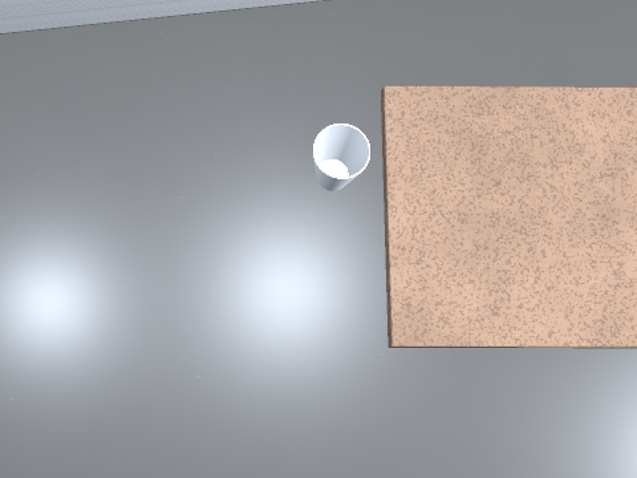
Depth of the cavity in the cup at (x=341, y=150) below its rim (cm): 7.5
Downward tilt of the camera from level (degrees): 78
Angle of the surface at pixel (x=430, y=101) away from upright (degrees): 90
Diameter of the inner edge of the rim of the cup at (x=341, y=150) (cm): 4.8
